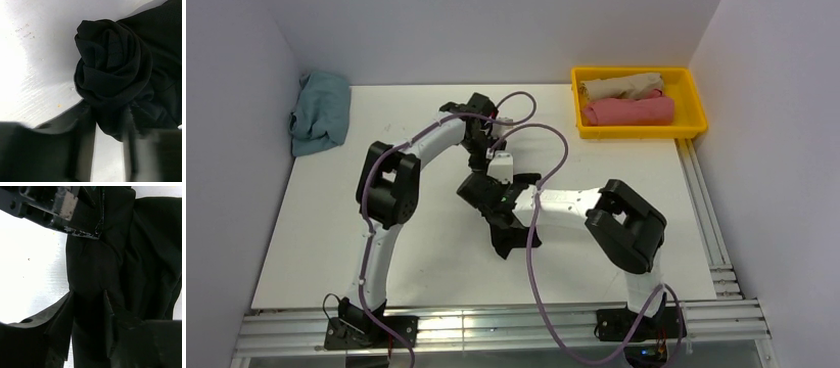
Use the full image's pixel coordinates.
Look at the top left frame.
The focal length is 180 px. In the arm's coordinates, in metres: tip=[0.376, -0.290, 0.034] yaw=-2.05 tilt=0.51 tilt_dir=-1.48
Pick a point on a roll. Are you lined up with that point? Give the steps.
Roll: at (108, 71)
Going straight down, the gripper lands at: (100, 78)
Gap right in the image ≈ -0.007 m, ignoring height (the point only appears right of the landing spot because of the viewpoint)
Gap up in the image ≈ 0.036 m
Image right, in the arm's axes = (cos(yaw), sin(yaw)) = (cos(-2.05), sin(-2.05)) = (-0.461, -0.887)
Image up, in the arm's axes = (-sin(yaw), cos(yaw)) = (0.887, -0.461)
Move = gap right · image right + gap up · image up = -0.007 · (-0.461, -0.887) + 0.036 · (0.887, -0.461) = (0.035, -0.010) m
New position = tip + move = (0.376, -0.290) + (0.035, -0.010) = (0.411, -0.300) m
Length of the move = √(0.035² + (-0.010)²) = 0.036 m
Lined up (within 0.02 m)? 0.036 ≥ 0.02, so no
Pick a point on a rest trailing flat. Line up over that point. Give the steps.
Rest trailing flat: at (178, 38)
Going straight down, the gripper lands at: (100, 78)
Gap right in the image ≈ 0.064 m
Gap up in the image ≈ 0.035 m
Image right, in the arm's axes = (cos(yaw), sin(yaw)) = (cos(-2.05), sin(-2.05)) = (-0.461, -0.887)
Image up, in the arm's axes = (-sin(yaw), cos(yaw)) = (0.887, -0.461)
Move = gap right · image right + gap up · image up = 0.064 · (-0.461, -0.887) + 0.035 · (0.887, -0.461) = (0.002, -0.073) m
New position = tip + move = (0.376, -0.290) + (0.002, -0.073) = (0.378, -0.363) m
Length of the move = √(0.002² + (-0.073)²) = 0.073 m
Lined up before moving (within 0.02 m)? 0.073 ≥ 0.02, so no
